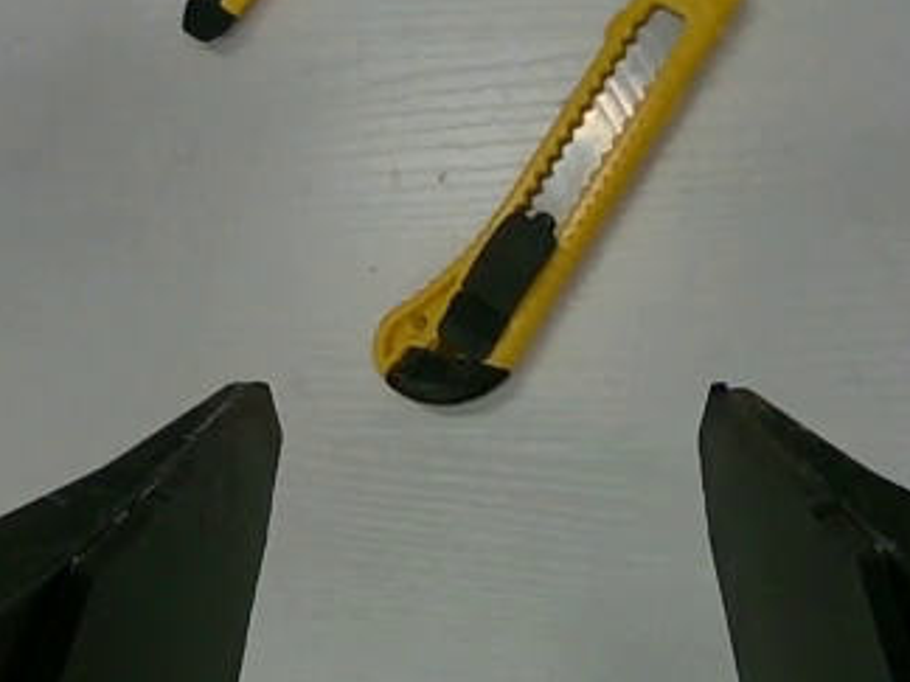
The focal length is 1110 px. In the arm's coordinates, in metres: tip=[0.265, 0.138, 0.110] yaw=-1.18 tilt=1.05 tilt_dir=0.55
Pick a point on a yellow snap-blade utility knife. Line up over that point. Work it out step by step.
Yellow snap-blade utility knife: at (563, 192)
Where the gripper would land: (618, 427)
Offset right in the picture ≈ -0.011 m
Offset up in the picture ≈ 0.055 m
Picture right, in the arm's axes = (cos(yaw), sin(yaw)) = (cos(-1.18), sin(-1.18)) = (0.381, -0.925)
Picture up, in the arm's axes = (-sin(yaw), cos(yaw)) = (0.925, 0.381)
Move = offset right * picture right + offset up * picture up = -0.011 * (0.381, -0.925) + 0.055 * (0.925, 0.381) = (0.047, 0.031) m
Target = tip + move = (0.265, 0.138) + (0.047, 0.031) = (0.312, 0.169) m
Distance to move = sqrt(0.047^2 + 0.031^2) = 0.056 m
Lined up before the move (within 0.02 m)? 0.056 >= 0.02, so no
